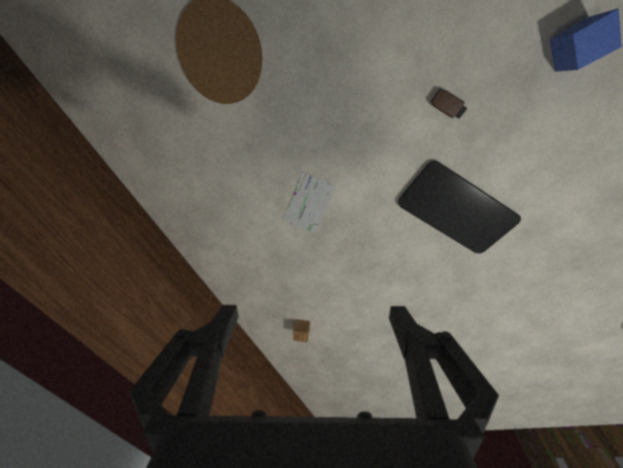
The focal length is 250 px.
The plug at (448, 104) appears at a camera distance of 28.3 cm.
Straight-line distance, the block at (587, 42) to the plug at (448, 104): 11.3 cm.
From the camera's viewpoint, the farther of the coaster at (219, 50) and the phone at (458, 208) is the phone.
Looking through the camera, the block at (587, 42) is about 22.6 cm away.
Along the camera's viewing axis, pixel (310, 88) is 30.4 cm out.
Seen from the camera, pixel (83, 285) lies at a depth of 35.9 cm.
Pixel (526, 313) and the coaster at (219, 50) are 60.4 cm apart.
